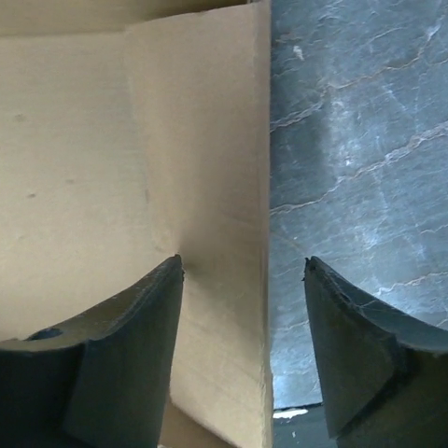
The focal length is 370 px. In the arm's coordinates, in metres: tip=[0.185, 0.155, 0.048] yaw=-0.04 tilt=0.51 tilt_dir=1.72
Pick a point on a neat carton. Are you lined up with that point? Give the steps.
Neat carton: at (109, 119)
Where the gripper would land: (242, 266)
Error right in the picture ≈ -0.064 m
Error up in the picture ≈ 0.053 m
Picture right, in the arm's axes = (cos(yaw), sin(yaw)) = (cos(-0.04), sin(-0.04)) = (0.999, -0.040)
Picture up, in the arm's axes = (-sin(yaw), cos(yaw)) = (0.040, 0.999)
Move = error right × picture right + error up × picture up = -0.064 × (0.999, -0.040) + 0.053 × (0.040, 0.999) = (-0.062, 0.056) m
Goal = tip + move = (0.185, 0.155) + (-0.062, 0.056) = (0.123, 0.211) m
Length of the move = √((-0.062)² + 0.056²) = 0.084 m
Lined up (within 0.02 m)? 0.084 ≥ 0.02, so no
